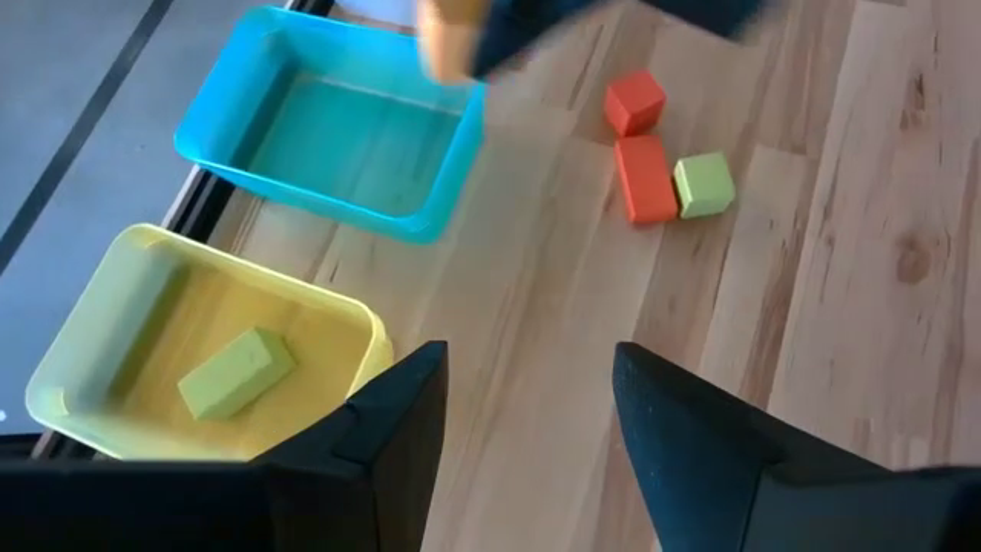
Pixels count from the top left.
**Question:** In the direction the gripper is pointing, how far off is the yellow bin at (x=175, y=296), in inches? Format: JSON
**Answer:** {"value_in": 9.2}

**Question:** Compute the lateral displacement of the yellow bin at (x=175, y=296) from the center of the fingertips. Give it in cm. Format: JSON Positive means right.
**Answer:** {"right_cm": -24.1}

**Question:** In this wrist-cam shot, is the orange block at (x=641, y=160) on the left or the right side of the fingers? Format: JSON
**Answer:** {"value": "right"}

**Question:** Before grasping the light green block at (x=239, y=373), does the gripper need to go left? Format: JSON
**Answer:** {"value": true}

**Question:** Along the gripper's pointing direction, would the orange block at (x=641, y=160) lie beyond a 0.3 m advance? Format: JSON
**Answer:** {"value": false}

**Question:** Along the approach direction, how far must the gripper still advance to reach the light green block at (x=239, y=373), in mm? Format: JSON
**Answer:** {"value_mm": 173}

